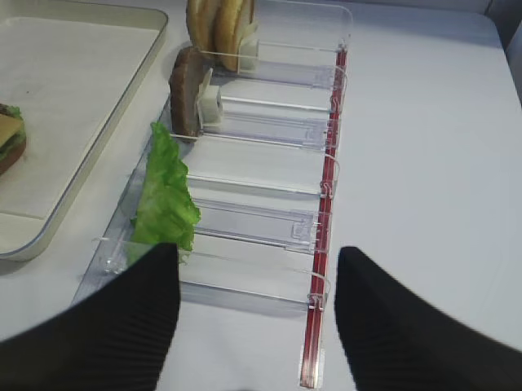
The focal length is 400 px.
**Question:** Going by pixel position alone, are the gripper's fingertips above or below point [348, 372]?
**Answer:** above

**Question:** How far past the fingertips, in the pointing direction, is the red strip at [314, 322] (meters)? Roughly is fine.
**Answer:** around 0.14 meters

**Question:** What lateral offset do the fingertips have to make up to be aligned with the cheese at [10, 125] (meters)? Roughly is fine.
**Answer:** 0.23 meters left

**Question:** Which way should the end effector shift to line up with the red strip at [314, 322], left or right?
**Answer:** right

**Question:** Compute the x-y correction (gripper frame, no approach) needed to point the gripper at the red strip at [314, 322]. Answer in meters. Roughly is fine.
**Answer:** 0.04 meters right, then 0.14 meters down

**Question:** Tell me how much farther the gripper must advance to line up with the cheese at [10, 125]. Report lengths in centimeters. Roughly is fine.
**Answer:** around 25 centimeters

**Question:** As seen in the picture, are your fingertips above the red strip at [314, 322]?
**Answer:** yes

